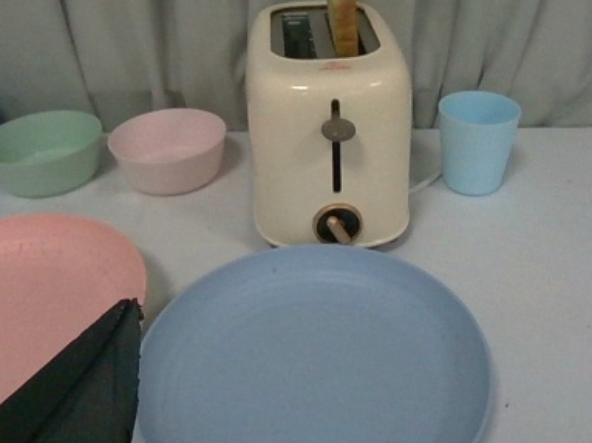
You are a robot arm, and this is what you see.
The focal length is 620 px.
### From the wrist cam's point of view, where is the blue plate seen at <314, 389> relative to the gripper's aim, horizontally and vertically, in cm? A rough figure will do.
Left 1 cm / down 26 cm

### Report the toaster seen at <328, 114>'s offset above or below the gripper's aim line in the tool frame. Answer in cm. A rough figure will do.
Down 12 cm

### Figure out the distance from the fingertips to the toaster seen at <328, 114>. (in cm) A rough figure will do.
36 cm

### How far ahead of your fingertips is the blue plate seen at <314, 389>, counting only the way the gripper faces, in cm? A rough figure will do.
20 cm

